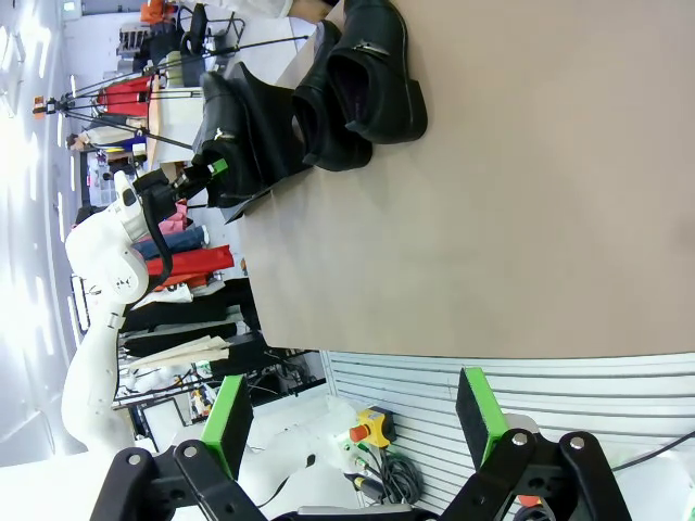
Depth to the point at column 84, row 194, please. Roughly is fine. 5.19 m
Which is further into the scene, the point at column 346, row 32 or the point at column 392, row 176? The point at column 392, row 176
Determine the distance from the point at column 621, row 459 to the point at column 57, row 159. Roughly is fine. 6.35 m
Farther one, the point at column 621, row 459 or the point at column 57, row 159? The point at column 57, row 159
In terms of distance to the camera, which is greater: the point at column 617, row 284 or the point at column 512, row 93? The point at column 512, row 93
